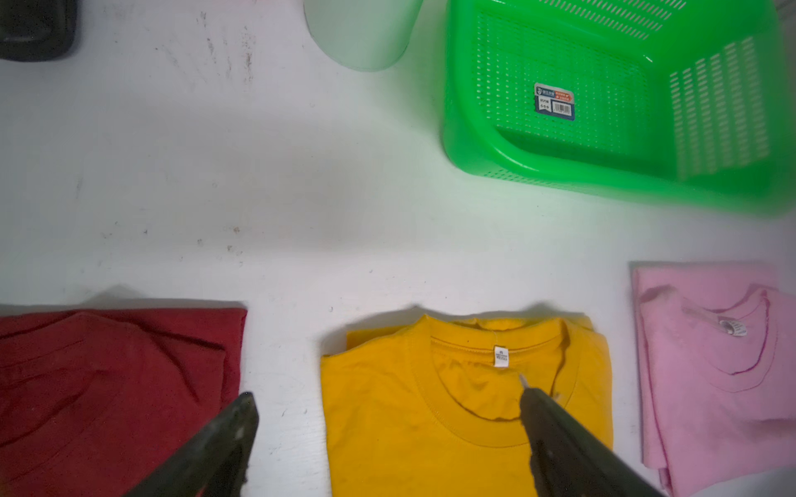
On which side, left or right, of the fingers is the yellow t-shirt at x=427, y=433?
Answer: Right
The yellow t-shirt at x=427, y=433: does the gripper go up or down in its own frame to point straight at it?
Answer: Down
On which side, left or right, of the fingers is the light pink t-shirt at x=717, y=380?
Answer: Right
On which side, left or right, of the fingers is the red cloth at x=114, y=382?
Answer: Left
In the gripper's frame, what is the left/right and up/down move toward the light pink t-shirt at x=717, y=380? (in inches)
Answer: 14.8 inches to the right; 7.4 inches down
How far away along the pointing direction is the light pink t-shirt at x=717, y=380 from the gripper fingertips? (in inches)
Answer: 6.2 inches
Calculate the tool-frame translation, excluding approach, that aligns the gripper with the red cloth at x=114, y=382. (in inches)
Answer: 7.0 inches to the left; 2.6 inches down
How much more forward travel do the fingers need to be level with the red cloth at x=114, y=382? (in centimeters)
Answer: 5.9 centimeters
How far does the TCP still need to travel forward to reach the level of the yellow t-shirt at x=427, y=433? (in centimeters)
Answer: 7.8 centimeters
